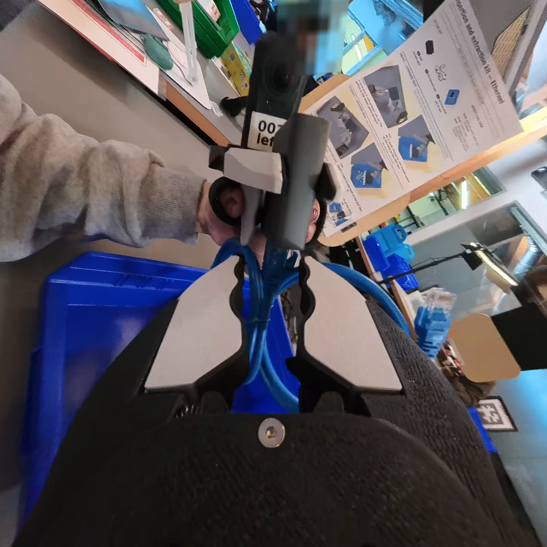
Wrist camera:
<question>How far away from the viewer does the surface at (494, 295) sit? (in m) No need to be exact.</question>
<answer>2.98 meters</answer>
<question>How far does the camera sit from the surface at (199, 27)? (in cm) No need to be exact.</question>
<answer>68 centimeters</answer>
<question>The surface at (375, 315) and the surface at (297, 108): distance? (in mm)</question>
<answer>200 millimeters</answer>
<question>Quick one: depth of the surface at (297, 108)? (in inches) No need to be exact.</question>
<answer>8 inches</answer>
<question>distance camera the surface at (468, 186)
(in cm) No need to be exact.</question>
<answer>390 centimeters</answer>
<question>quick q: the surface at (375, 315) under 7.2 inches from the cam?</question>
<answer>Yes</answer>
